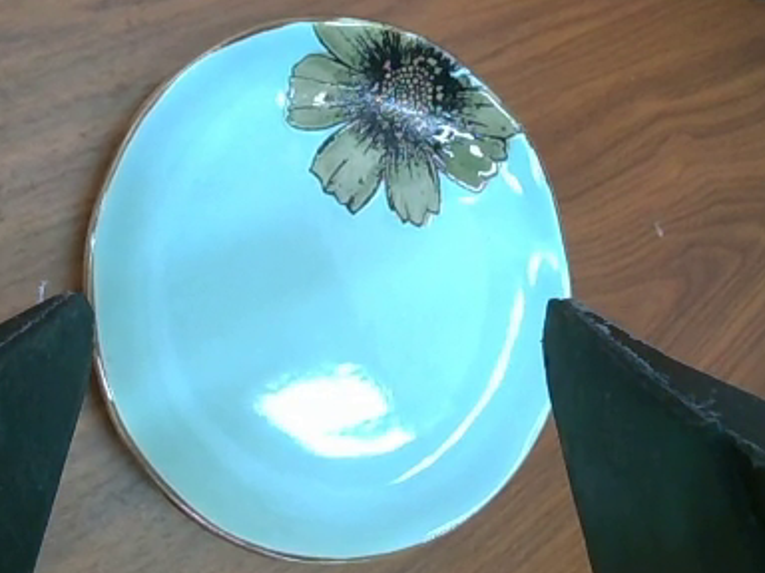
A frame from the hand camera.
[request] What is the depth value of the plate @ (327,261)?
(A) 6.8 inches
(B) 11.6 inches
[reply] (B)
